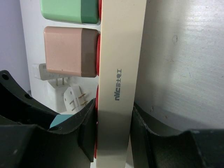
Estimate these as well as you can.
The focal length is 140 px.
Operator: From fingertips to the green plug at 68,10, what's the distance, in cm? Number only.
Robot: 9.4
